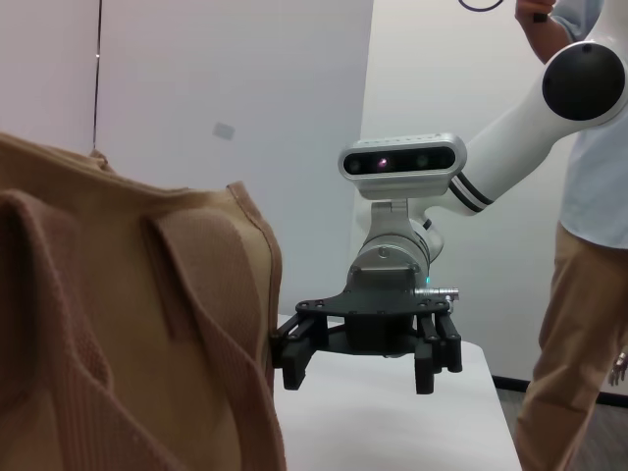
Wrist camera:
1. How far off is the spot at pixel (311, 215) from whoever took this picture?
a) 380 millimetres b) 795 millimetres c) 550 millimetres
b) 795 millimetres
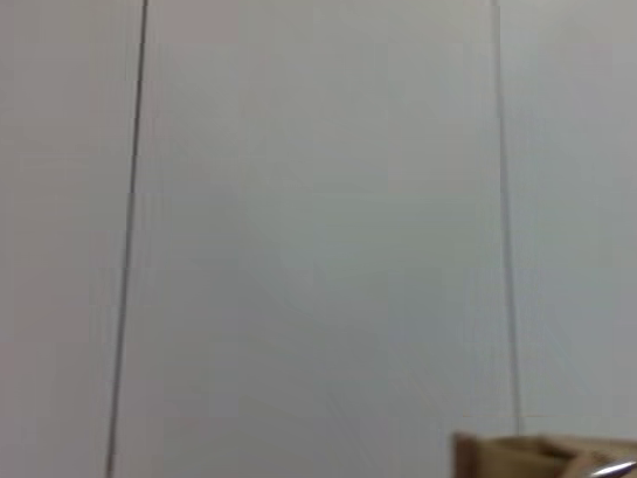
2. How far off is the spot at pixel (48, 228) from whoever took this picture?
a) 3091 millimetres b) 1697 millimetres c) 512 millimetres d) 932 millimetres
c) 512 millimetres
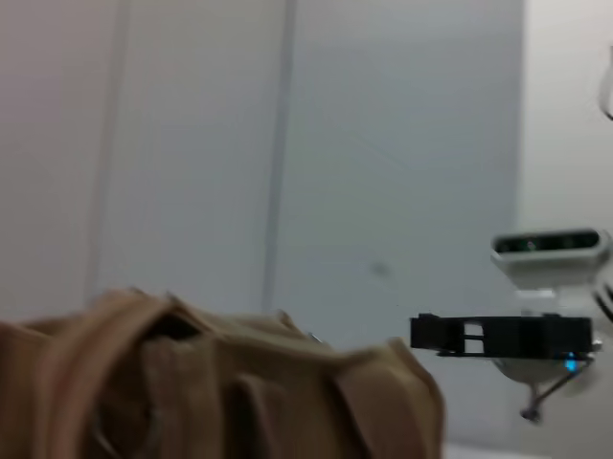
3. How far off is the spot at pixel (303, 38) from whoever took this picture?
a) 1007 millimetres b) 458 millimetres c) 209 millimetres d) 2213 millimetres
a) 1007 millimetres
